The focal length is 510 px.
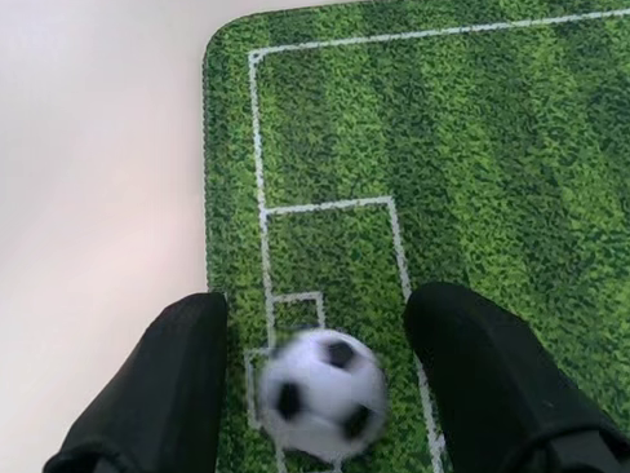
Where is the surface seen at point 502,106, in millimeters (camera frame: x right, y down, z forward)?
(45, -31, 126)

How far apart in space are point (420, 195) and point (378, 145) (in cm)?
1.6

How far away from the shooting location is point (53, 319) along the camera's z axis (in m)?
0.110

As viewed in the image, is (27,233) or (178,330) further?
(27,233)

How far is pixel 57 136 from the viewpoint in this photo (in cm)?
12.9

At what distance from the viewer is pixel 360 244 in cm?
11.1

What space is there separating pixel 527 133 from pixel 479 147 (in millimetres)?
12

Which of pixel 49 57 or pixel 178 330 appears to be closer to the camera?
pixel 178 330

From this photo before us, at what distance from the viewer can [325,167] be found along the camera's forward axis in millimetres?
119

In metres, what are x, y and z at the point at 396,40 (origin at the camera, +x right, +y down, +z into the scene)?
(0.021, -0.051, 0.135)

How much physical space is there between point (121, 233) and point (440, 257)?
7.3 cm

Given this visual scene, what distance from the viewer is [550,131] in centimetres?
12.3

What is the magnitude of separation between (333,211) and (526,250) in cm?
4.2

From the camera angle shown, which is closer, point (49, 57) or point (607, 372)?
point (607, 372)

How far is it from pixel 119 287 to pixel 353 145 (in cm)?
6.3

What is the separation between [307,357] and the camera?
0.287 ft

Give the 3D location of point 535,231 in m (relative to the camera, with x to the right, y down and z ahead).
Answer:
(0.048, -0.001, 0.112)

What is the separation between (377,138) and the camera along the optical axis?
0.122m

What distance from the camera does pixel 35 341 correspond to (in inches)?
4.26

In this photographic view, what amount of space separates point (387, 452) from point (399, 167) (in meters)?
0.062

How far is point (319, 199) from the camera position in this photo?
0.380 feet
